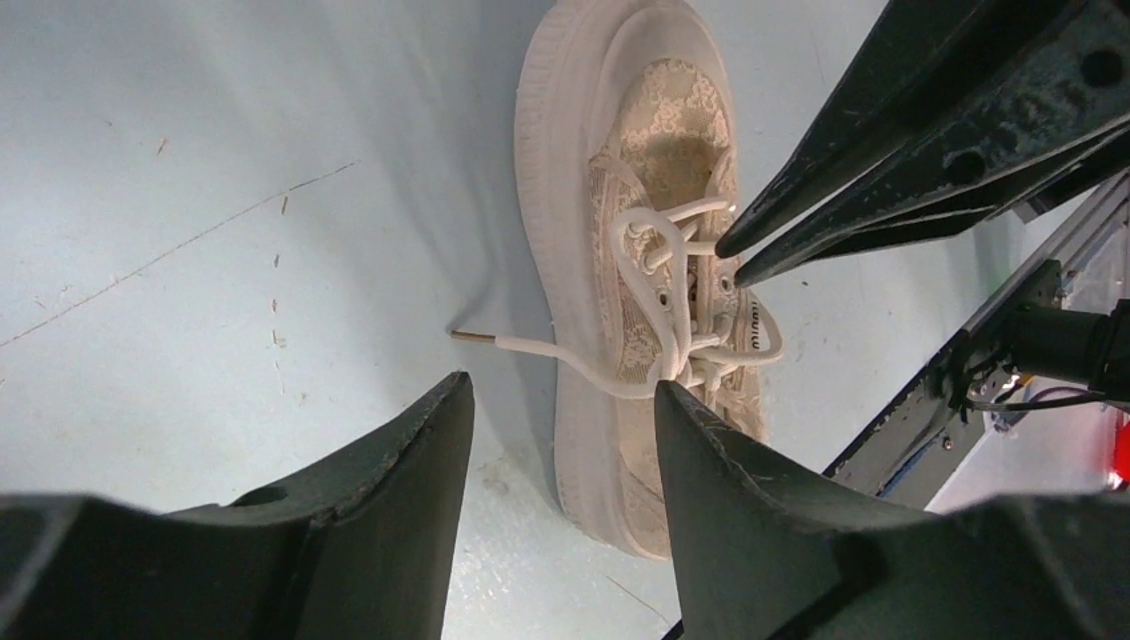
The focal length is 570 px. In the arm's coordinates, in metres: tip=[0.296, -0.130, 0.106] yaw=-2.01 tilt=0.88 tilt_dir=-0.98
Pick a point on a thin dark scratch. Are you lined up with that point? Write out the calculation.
Thin dark scratch: at (339, 170)
Going straight down, the gripper lands at: (430, 331)
Gap right in the picture ~ -0.032 m
Gap up in the picture ~ 0.063 m
Picture right, in the arm's axes = (cos(yaw), sin(yaw)) = (cos(-2.01), sin(-2.01)) = (-0.425, -0.905)
Picture up, in the arm's axes = (-sin(yaw), cos(yaw)) = (0.905, -0.425)
Move = gap right * picture right + gap up * picture up = -0.032 * (-0.425, -0.905) + 0.063 * (0.905, -0.425) = (0.071, 0.002) m
New position = tip + move = (0.296, -0.130) + (0.071, 0.002) = (0.367, -0.128) m
Length of the move = sqrt(0.071**2 + 0.002**2) = 0.071 m
Lined up (within 0.02 m)? 0.071 >= 0.02, so no
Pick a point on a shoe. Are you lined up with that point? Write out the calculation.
Shoe: at (625, 159)
Going straight down, the gripper lands at: (430, 331)
Gap right in the picture ~ 0.074 m
Gap up in the picture ~ 0.069 m
Picture right, in the arm's axes = (cos(yaw), sin(yaw)) = (cos(-2.01), sin(-2.01)) = (-0.425, -0.905)
Picture up, in the arm's axes = (-sin(yaw), cos(yaw)) = (0.905, -0.425)
Move = gap right * picture right + gap up * picture up = 0.074 * (-0.425, -0.905) + 0.069 * (0.905, -0.425) = (0.031, -0.096) m
New position = tip + move = (0.296, -0.130) + (0.031, -0.096) = (0.327, -0.226) m
Length of the move = sqrt(0.031**2 + (-0.096)**2) = 0.101 m
Lined up (within 0.02 m)? 0.101 >= 0.02, so no
